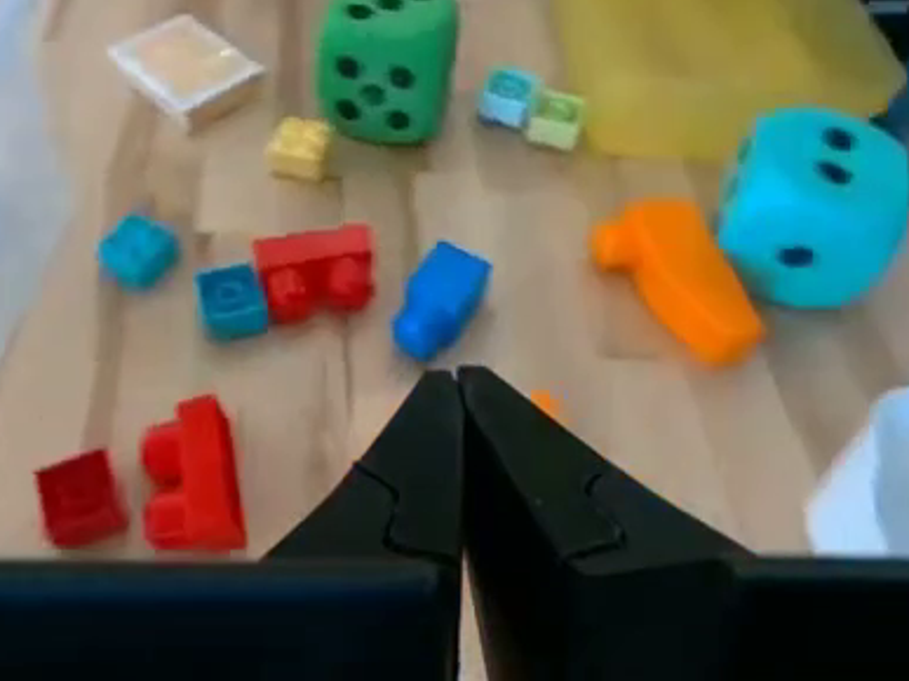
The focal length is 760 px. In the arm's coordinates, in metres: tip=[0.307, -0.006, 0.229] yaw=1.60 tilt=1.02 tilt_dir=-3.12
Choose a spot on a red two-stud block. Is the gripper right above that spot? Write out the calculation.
Red two-stud block: pixel (196, 517)
Spot straight below the gripper: below the picture
Gap right in the picture ≈ -0.087 m
Gap up in the picture ≈ 0.062 m
Picture right, in the arm's axes = (cos(yaw), sin(yaw)) = (cos(1.60), sin(1.60)) = (-0.029, 1.000)
Picture up, in the arm's axes = (-sin(yaw), cos(yaw)) = (-1.000, -0.029)
Move = gap right × picture right + gap up × picture up = -0.087 × (-0.029, 1.000) + 0.062 × (-1.000, -0.029) = (-0.059, -0.089) m
New position = tip + move = (0.307, -0.006) + (-0.059, -0.089) = (0.248, -0.095) m
Length of the move = √((-0.059)² + (-0.089)²) = 0.107 m
Lined up (within 0.02 m)? 0.107 ≥ 0.02, so no
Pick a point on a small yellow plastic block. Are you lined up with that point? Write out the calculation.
Small yellow plastic block: pixel (299, 142)
Spot straight below the gripper: below the picture
Gap right in the picture ≈ -0.061 m
Gap up in the picture ≈ 0.300 m
Picture right, in the arm's axes = (cos(yaw), sin(yaw)) = (cos(1.60), sin(1.60)) = (-0.029, 1.000)
Picture up, in the arm's axes = (-sin(yaw), cos(yaw)) = (-1.000, -0.029)
Move = gap right × picture right + gap up × picture up = -0.061 × (-0.029, 1.000) + 0.300 × (-1.000, -0.029) = (-0.298, -0.070) m
New position = tip + move = (0.307, -0.006) + (-0.298, -0.070) = (0.009, -0.076) m
Length of the move = √((-0.298)² + (-0.070)²) = 0.306 m
Lined up (within 0.02 m)? 0.306 ≥ 0.02, so no
